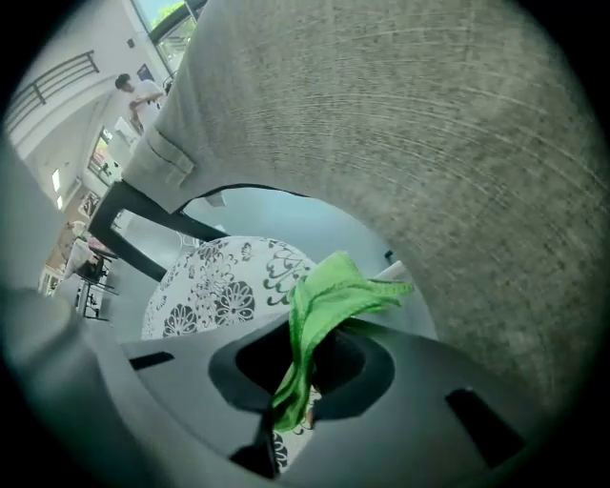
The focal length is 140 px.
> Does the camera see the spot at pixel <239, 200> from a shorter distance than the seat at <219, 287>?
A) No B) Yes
A
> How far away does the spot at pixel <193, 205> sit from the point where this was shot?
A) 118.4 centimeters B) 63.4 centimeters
A
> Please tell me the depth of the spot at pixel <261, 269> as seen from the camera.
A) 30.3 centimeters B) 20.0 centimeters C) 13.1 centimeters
B
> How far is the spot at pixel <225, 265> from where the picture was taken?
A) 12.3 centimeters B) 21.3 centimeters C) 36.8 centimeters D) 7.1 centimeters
B
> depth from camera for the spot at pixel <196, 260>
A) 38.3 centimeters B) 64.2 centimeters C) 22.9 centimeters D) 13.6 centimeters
C
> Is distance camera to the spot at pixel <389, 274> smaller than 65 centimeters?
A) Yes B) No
A
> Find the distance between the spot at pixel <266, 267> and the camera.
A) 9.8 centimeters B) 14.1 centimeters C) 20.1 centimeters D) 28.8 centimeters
C
